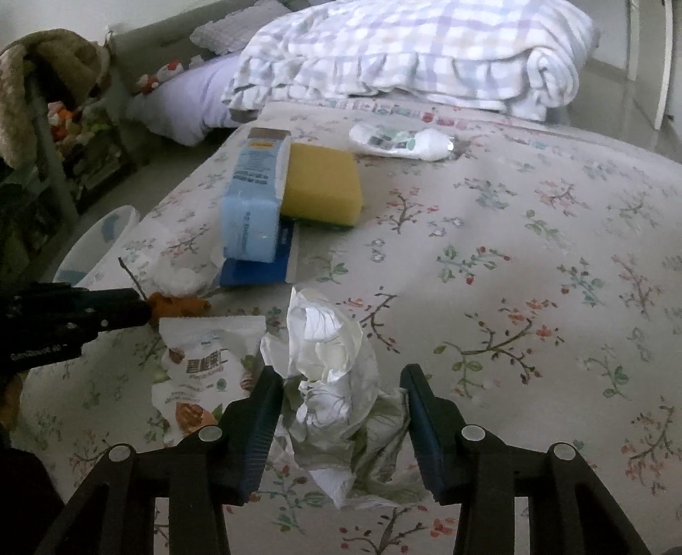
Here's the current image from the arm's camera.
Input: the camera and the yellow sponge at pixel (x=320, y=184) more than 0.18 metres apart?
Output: Yep
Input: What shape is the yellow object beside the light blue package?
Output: It is a rectangular block.
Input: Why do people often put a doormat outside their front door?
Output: They use it to wipe dirt off their shoes before going inside.
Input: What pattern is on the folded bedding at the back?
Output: It has a checked pattern in pale purple and white.
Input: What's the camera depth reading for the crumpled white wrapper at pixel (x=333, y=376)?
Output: Approximately 0.082 metres
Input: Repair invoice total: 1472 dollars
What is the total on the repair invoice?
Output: The repair invoice total is 1472 dollars.
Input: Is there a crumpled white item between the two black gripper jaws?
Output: Yes, there is.
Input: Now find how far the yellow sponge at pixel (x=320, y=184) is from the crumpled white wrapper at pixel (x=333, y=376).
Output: Approximately 0.178 metres
